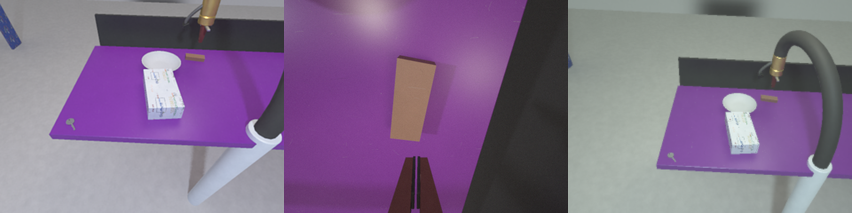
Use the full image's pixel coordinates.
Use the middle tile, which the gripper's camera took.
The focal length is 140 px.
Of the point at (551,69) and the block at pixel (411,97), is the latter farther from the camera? no
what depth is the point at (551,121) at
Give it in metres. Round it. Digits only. 0.22
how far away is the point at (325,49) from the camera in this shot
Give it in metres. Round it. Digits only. 0.13
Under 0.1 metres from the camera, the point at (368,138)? no
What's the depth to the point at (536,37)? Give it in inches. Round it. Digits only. 10
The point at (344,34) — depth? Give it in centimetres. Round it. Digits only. 12
